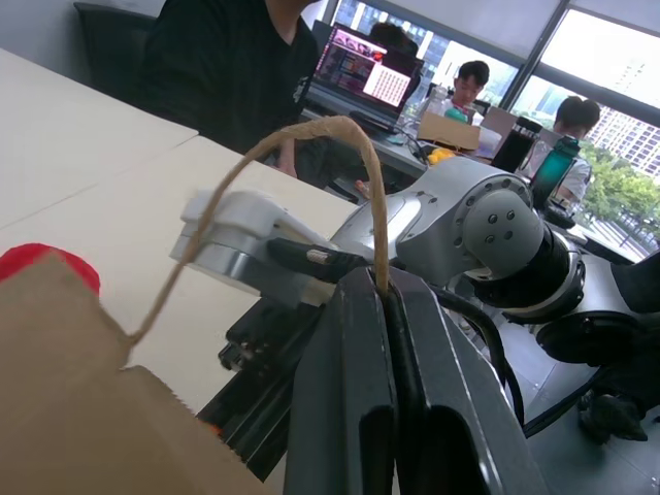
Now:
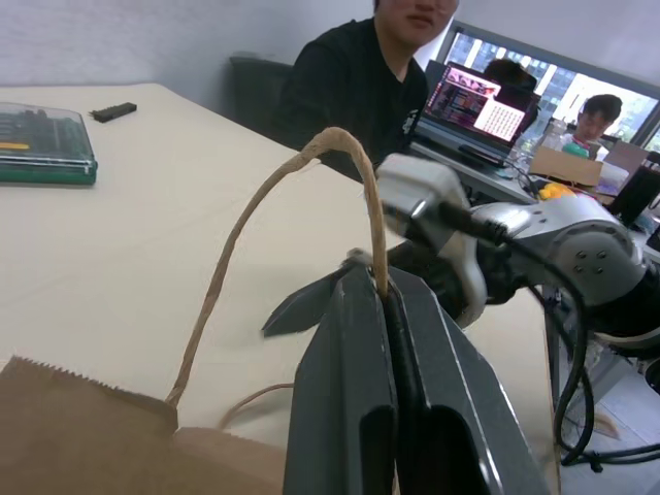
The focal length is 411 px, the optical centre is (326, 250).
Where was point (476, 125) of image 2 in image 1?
[365, 90]
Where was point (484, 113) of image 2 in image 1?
[372, 78]
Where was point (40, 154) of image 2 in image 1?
out of view
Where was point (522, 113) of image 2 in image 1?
[408, 79]
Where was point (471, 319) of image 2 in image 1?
hidden
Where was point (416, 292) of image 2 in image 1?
on the gripper
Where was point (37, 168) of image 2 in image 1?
out of view
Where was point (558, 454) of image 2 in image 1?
hidden
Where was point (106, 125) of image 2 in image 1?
out of view
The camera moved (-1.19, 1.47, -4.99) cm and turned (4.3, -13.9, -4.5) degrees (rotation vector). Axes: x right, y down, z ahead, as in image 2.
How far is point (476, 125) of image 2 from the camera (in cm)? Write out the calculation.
In image 1: (365, 90)
Lens distortion: small
With the camera's turn undone = (365, 90) rotated by (-4.3, 13.9, 4.5) degrees = (480, 124)
Shift in x = 480 - 476 = 4 px, too small to triangulate
Depth by eye ~ 142.8 cm
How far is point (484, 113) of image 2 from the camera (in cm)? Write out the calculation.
In image 1: (372, 78)
Lens distortion: small
With the camera's turn undone = (372, 78) rotated by (-4.3, 13.9, 4.5) degrees = (488, 112)
Shift in x = 488 - 484 = 4 px, too small to triangulate
Depth by eye ~ 141.1 cm
